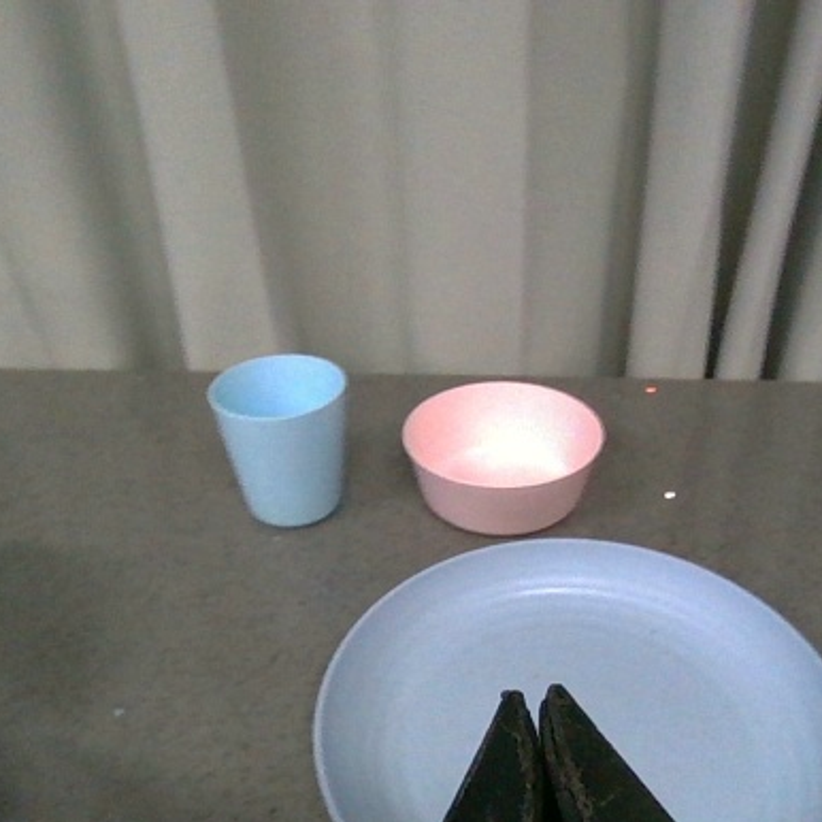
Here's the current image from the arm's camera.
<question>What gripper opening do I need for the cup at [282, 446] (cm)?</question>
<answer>~6.7 cm</answer>
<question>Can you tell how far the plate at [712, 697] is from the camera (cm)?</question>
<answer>~38.6 cm</answer>
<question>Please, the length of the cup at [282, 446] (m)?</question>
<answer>~0.102 m</answer>
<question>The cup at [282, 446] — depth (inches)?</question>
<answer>~18.2 in</answer>
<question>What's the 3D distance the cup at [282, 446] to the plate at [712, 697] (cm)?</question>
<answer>~25.5 cm</answer>
